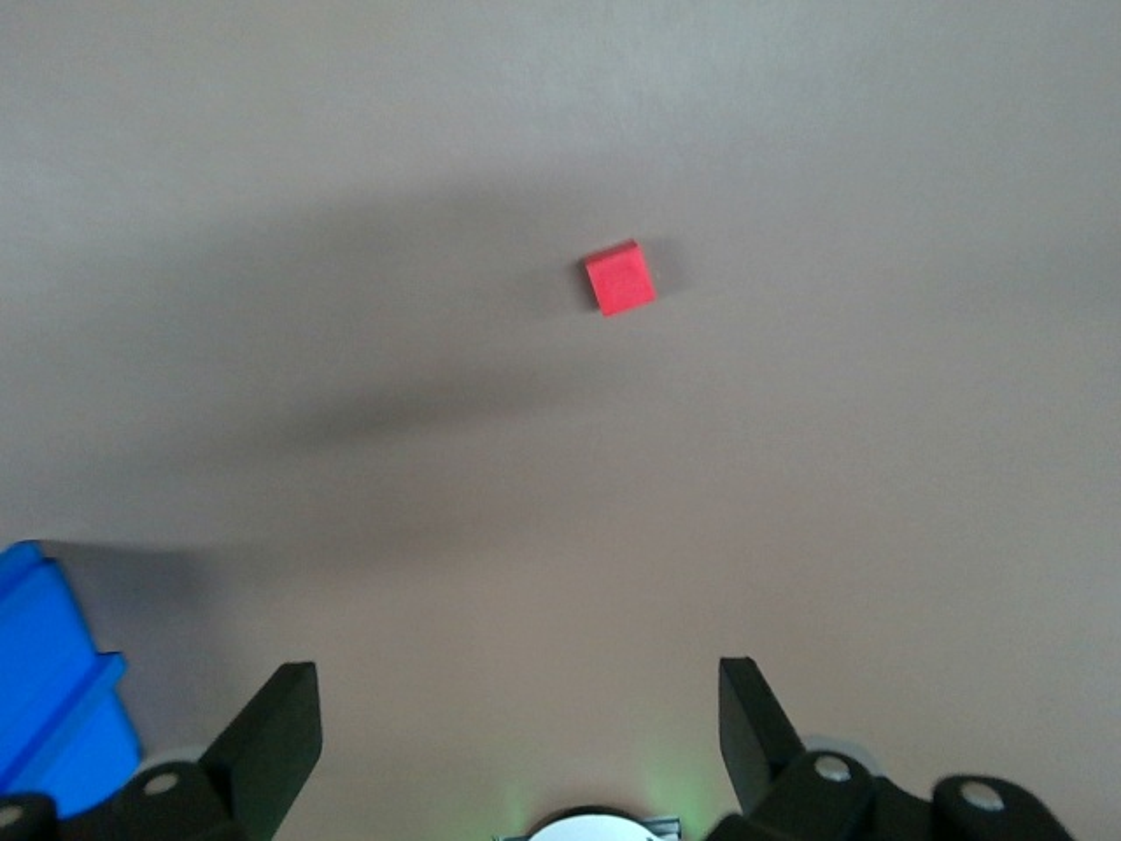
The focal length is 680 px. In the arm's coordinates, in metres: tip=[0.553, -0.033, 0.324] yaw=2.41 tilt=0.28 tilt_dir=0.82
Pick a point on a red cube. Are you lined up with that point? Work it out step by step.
Red cube: at (617, 279)
Going straight down, the gripper lands at: (546, 323)
Error right in the picture: about 0.046 m
Error up in the picture: about 0.035 m
Picture right, in the arm's axes = (cos(yaw), sin(yaw)) = (cos(2.41), sin(2.41)) = (-0.744, 0.668)
Picture up, in the arm's axes = (-sin(yaw), cos(yaw)) = (-0.668, -0.744)
Move = error right * picture right + error up * picture up = 0.046 * (-0.744, 0.668) + 0.035 * (-0.668, -0.744) = (-0.058, 0.005) m
Target = tip + move = (0.553, -0.033) + (-0.058, 0.005) = (0.495, -0.028) m
Length of the move = sqrt((-0.058)^2 + 0.005^2) = 0.058 m
Lined up (within 0.02 m)? 0.058 >= 0.02, so no
